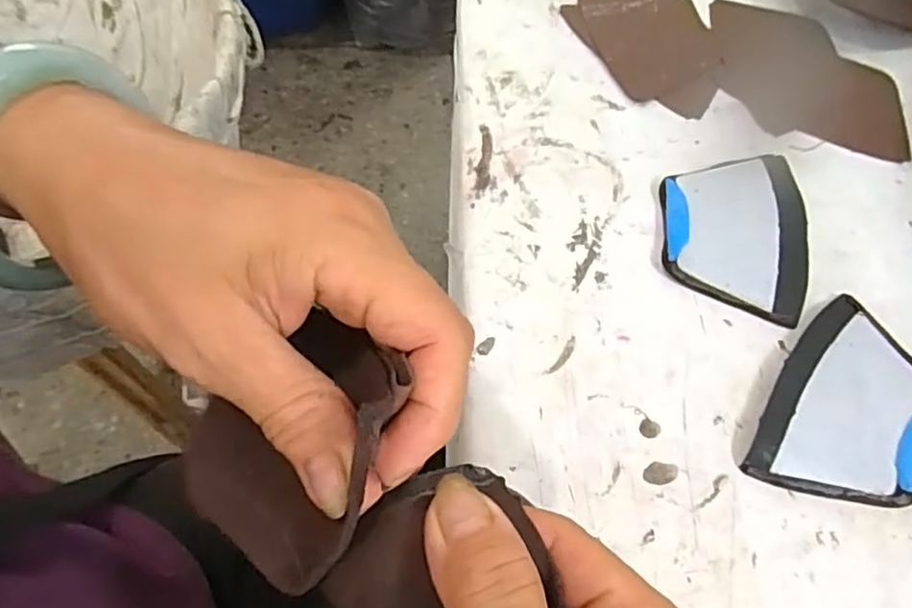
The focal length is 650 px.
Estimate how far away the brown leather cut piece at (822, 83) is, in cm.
40.8
